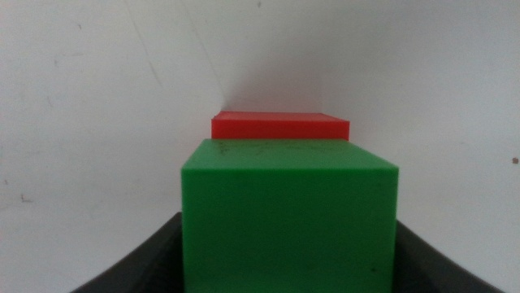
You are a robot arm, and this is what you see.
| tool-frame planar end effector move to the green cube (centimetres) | right 0.2, then up 2.9 |
